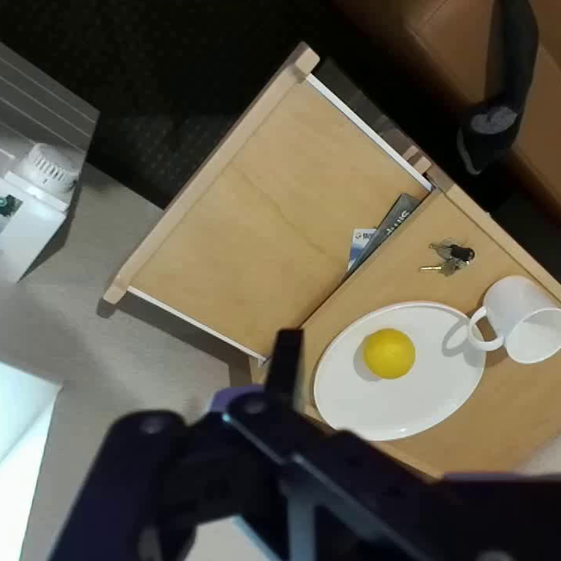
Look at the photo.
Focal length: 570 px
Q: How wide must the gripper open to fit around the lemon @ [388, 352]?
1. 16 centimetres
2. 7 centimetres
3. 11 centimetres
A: 2
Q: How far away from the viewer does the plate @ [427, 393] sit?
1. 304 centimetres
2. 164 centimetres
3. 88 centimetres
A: 3
